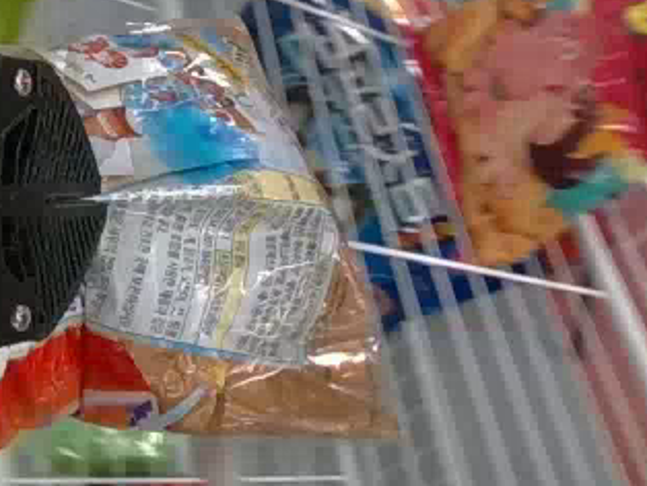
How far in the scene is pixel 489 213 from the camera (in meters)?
0.396

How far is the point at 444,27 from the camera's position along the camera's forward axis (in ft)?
1.477

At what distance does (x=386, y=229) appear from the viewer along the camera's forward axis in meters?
0.477

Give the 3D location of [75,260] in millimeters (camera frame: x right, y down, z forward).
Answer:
(-51, 3, 170)

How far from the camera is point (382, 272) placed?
47.1 cm

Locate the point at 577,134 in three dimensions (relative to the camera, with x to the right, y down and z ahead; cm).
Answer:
(11.9, -5.1, 37.2)

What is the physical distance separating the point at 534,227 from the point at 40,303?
278 millimetres

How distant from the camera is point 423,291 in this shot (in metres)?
0.460

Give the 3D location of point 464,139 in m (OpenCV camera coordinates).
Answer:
(0.072, -0.054, 0.412)

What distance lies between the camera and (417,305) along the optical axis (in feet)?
1.513

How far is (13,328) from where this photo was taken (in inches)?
5.98

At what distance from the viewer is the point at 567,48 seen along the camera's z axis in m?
0.384

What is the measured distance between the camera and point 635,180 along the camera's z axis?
0.367 meters
